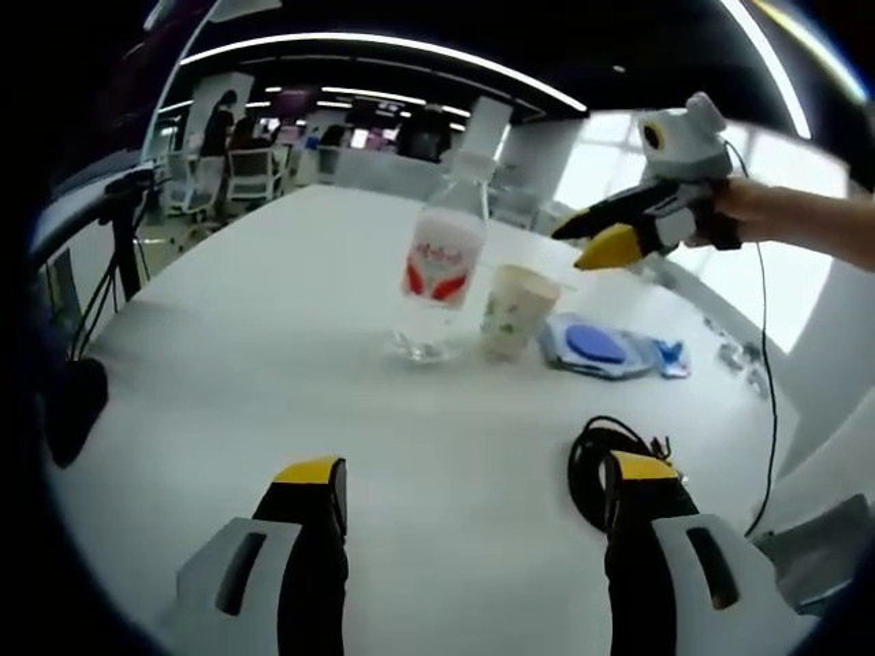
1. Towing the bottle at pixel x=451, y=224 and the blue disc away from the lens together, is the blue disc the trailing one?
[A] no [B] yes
[A] no
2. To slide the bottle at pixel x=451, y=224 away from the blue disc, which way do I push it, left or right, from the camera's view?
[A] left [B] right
[A] left
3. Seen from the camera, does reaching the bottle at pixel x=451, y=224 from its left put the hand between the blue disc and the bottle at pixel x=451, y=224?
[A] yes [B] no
[B] no
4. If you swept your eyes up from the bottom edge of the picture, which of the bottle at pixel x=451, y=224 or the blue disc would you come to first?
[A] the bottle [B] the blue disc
[B] the blue disc
